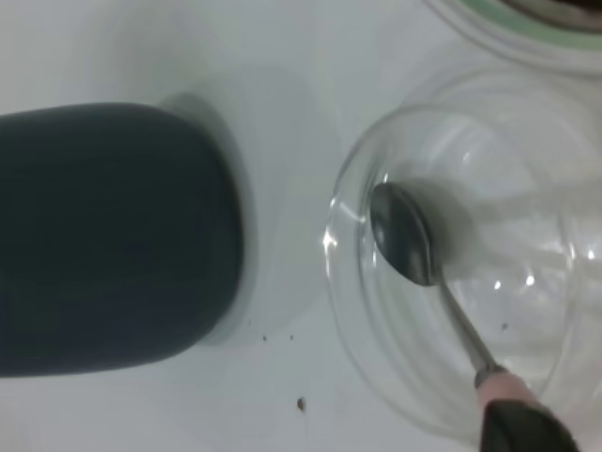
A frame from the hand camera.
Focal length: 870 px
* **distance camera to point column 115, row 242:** 26.1 cm
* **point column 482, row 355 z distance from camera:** 21.7 cm
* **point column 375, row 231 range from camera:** 23.7 cm
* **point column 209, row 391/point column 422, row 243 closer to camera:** point column 422, row 243
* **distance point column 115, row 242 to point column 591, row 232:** 13.7 cm
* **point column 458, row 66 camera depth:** 21.5 cm
